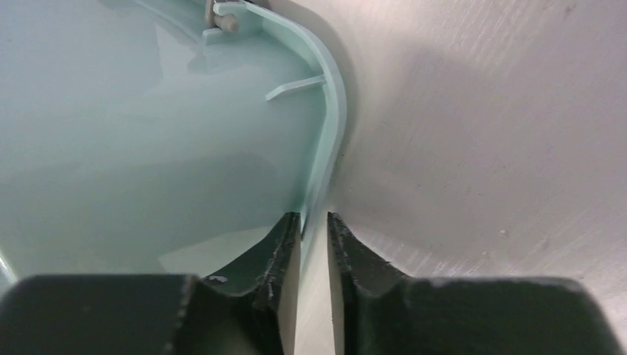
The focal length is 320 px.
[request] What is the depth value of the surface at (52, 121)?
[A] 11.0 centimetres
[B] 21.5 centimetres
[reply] [A] 11.0 centimetres
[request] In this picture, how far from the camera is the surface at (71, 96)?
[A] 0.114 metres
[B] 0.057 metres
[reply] [A] 0.114 metres
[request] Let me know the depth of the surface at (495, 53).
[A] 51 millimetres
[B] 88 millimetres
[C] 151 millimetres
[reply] [B] 88 millimetres
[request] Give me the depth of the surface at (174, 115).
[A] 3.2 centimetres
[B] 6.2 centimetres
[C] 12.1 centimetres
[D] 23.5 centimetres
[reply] [C] 12.1 centimetres
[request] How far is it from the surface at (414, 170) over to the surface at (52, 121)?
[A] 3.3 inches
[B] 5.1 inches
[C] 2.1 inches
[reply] [B] 5.1 inches
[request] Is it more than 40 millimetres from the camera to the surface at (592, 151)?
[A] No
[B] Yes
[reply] [B] Yes
